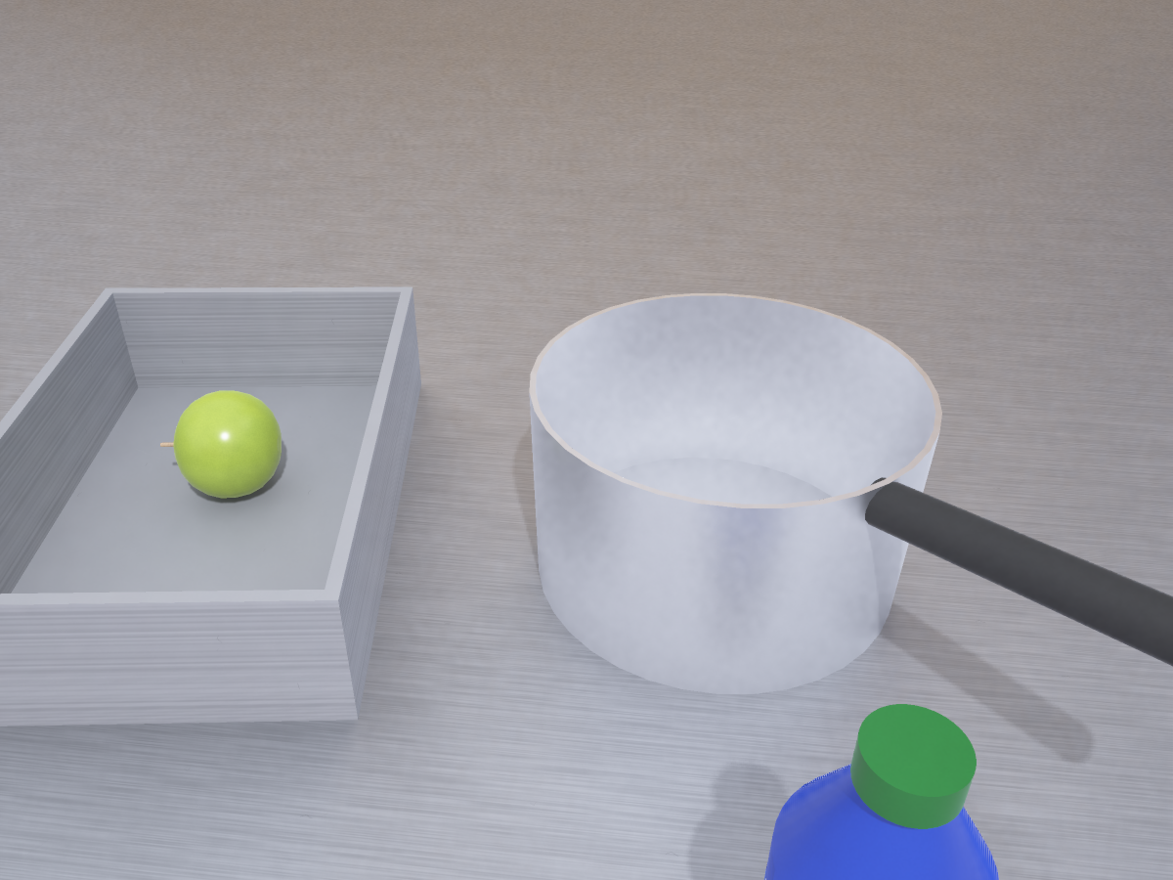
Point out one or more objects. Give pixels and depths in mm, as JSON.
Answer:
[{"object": "pot", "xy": [760, 440], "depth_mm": 637}]

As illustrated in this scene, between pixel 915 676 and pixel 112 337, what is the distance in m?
0.53

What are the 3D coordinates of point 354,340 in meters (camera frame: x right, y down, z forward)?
(-0.156, -0.067, 0.701)

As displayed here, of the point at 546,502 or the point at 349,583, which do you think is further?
the point at 546,502

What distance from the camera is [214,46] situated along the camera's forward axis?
1.49 meters

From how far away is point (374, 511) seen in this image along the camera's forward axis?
53.3 cm

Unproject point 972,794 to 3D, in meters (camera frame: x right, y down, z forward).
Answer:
(0.168, 0.154, 0.452)

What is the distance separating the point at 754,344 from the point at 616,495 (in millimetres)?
194

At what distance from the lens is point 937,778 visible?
0.26 m

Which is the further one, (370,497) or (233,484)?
(233,484)

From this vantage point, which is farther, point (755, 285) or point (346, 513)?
point (755, 285)

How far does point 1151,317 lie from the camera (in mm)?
827

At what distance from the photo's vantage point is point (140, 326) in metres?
0.69

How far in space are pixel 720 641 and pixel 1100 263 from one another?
633 millimetres

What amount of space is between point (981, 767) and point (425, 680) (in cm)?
25.9

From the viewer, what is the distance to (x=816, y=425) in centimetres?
61.0

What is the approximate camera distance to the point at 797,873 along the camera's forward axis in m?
0.29

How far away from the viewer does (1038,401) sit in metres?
0.72
